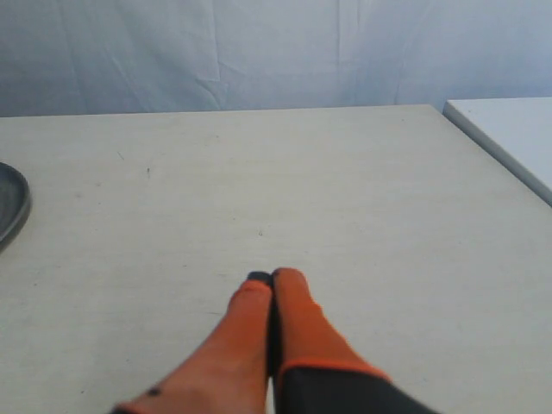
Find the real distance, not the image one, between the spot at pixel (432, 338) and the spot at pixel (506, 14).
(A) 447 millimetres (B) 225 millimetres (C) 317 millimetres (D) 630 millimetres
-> (D)
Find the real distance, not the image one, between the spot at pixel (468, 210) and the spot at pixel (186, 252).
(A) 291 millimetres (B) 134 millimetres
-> (A)
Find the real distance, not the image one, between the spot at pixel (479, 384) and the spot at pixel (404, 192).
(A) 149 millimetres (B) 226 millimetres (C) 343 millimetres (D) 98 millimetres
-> (B)
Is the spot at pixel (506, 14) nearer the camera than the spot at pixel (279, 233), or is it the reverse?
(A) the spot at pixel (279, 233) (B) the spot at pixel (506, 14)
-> (A)
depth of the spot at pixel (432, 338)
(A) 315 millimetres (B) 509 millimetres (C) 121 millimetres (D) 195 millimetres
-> (A)
